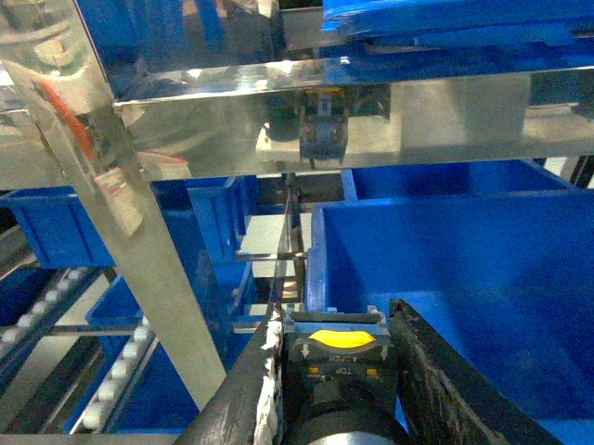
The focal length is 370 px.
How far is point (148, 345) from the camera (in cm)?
59.4
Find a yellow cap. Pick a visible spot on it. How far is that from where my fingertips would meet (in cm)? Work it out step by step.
Where the fingertips would meet: at (338, 314), depth: about 10.0 cm
Yellow cap: at (351, 338), depth: about 8.9 cm
Forward = object depth - fingertip depth = 8.9 - 10.0 = -1.1 cm
Right of the fingertips: about 0.2 cm
Down from the fingertips: about 0.4 cm
Distance = sqrt(forward^2 + right^2 + down^2) = sqrt((-1.1)^2 + 0.2^2 + 0.4^2) = 1.2 cm
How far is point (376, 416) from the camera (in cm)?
7.5
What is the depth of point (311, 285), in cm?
39.7
